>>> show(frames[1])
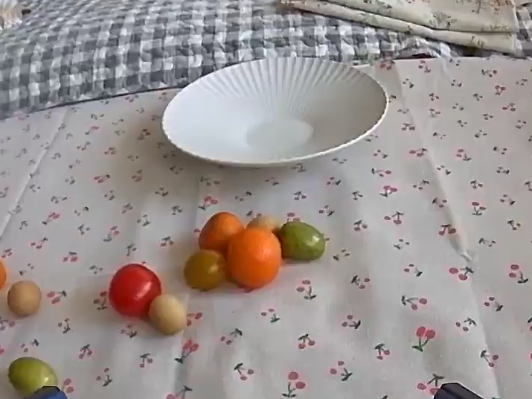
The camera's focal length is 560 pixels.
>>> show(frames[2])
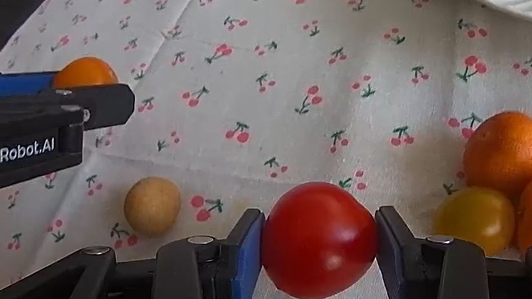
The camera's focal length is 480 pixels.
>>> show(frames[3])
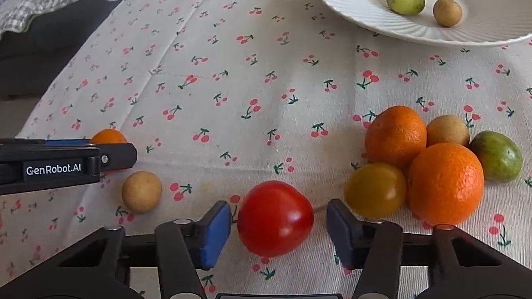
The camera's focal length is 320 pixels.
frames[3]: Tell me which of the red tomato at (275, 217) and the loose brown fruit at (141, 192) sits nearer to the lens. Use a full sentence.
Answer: In the comparison between the red tomato at (275, 217) and the loose brown fruit at (141, 192), the closer to the camera is the red tomato.
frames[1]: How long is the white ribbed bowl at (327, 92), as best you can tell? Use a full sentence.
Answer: The overall length of the white ribbed bowl at (327, 92) works out to 213 millimetres.
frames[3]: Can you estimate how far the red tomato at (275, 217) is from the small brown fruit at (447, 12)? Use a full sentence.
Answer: In the real scene, the small brown fruit at (447, 12) and the red tomato at (275, 217) are separated by 212 millimetres, point to point.
